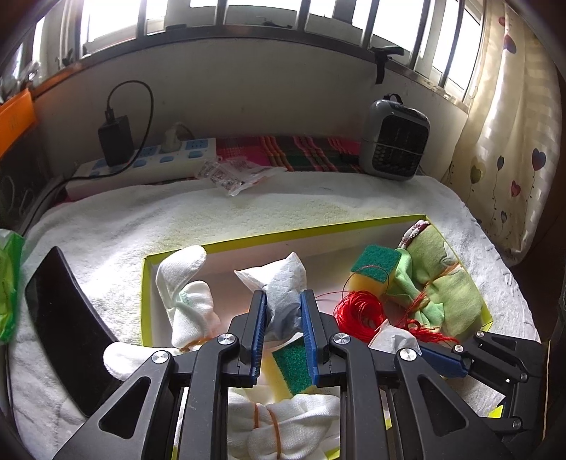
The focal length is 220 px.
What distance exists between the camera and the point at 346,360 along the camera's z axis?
0.07 meters

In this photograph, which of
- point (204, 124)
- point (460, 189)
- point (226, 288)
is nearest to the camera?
point (226, 288)

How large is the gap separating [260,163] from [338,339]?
0.29 metres

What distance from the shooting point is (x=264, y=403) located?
0.10m

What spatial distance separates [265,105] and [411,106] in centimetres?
35.6

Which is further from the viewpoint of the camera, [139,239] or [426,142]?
[426,142]

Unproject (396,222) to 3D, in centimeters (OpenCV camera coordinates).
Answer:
(11.6, -1.9, 19.9)

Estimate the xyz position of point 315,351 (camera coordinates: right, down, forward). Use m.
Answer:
(0.012, 0.041, 0.073)

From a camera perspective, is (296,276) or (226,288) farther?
(226,288)

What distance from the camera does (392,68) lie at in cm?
31.1

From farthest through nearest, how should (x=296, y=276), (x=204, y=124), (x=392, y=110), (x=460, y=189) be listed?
(x=460, y=189), (x=204, y=124), (x=392, y=110), (x=296, y=276)

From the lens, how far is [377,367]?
65 millimetres

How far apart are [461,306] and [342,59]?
1.411 feet

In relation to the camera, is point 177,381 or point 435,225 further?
point 435,225

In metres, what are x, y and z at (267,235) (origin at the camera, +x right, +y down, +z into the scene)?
(-0.011, -0.003, 0.157)

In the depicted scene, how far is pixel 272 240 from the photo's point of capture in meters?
0.16

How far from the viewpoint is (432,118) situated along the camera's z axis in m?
0.42

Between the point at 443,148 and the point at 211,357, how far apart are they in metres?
0.75

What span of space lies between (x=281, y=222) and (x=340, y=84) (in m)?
0.33

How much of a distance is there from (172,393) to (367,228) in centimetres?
19.0

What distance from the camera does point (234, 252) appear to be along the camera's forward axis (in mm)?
155

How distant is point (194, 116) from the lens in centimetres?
31.8

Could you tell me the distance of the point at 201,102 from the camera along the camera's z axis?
0.30 metres
